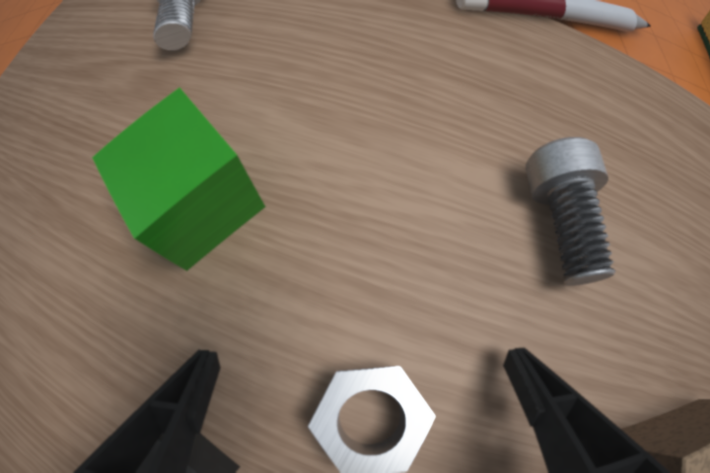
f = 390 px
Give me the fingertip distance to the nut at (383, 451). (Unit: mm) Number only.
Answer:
28
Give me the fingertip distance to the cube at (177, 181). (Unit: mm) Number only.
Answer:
77
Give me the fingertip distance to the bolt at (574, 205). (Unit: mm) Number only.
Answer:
88
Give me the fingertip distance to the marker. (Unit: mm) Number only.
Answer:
210
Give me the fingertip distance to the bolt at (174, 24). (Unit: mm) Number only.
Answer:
169
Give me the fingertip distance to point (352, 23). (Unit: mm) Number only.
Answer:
160
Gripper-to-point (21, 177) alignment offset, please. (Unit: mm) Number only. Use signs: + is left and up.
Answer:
+180, +42
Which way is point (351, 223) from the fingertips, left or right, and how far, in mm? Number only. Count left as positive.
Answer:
+3
